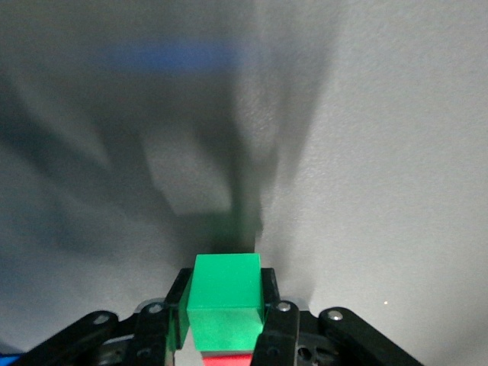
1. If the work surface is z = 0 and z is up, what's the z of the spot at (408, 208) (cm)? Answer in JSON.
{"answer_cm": 0.0}
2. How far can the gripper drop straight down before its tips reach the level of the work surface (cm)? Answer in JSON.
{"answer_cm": 2.1}
